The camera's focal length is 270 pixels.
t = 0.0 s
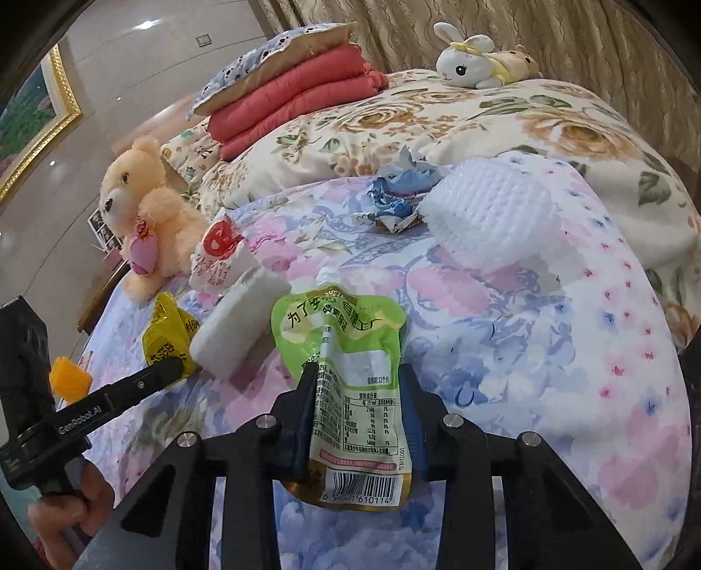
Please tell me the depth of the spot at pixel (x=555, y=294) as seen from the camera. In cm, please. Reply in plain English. About 12.1 cm from the camera.
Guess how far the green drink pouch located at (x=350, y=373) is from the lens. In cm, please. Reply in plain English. About 11.5 cm from the camera.
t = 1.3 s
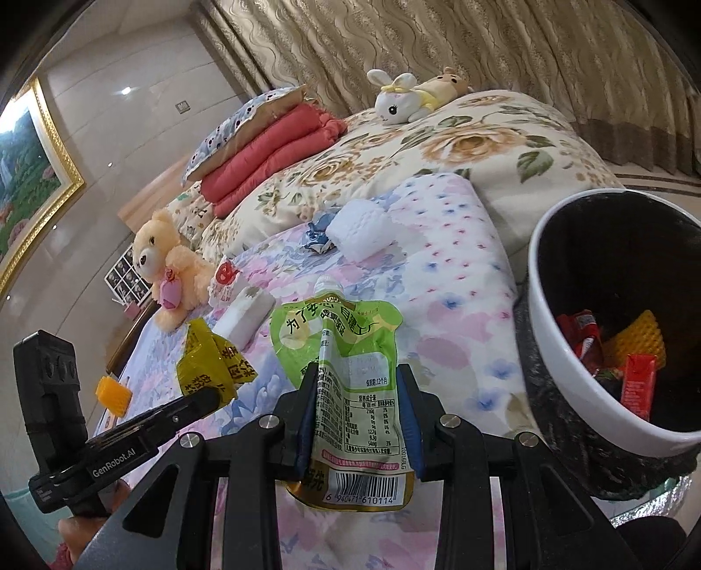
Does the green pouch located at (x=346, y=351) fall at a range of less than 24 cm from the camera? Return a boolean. true
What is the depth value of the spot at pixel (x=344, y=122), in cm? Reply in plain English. Approximately 100.6 cm.
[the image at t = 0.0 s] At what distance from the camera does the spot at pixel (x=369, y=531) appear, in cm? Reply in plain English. Somewhere near 8.2 cm.
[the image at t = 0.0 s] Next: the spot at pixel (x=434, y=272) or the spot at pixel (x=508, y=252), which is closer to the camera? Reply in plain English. That's the spot at pixel (x=508, y=252).
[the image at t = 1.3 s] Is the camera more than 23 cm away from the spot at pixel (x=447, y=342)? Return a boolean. false
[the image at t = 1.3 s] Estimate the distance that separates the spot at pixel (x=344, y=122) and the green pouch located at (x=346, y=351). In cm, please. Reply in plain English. About 120.2 cm, straight-line.
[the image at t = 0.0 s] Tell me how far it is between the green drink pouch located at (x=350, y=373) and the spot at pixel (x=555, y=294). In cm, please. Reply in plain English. It's about 11.9 cm.
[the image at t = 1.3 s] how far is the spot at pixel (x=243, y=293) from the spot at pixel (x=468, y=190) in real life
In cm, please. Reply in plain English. Looks like 32.2 cm.
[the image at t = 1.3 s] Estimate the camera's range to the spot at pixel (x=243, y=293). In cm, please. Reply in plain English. I'd say 32.2 cm.
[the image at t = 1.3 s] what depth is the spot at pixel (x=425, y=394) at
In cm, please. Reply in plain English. About 9.3 cm.
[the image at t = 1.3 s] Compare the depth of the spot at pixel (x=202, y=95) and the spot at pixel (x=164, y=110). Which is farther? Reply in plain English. Farther: the spot at pixel (x=202, y=95)
